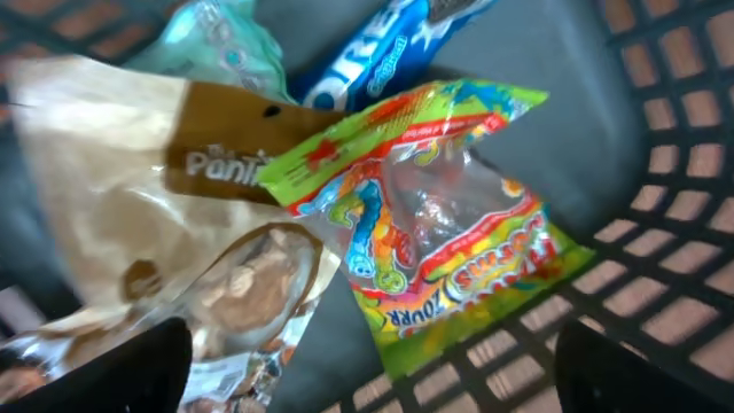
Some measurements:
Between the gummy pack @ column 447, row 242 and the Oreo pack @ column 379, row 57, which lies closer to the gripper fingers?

gummy pack

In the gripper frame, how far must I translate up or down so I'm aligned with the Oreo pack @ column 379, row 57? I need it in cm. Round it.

6 up

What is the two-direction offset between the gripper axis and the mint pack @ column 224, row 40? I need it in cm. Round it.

6 left, then 7 up

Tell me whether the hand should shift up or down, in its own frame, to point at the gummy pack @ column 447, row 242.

down

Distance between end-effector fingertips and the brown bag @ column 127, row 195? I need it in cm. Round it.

11

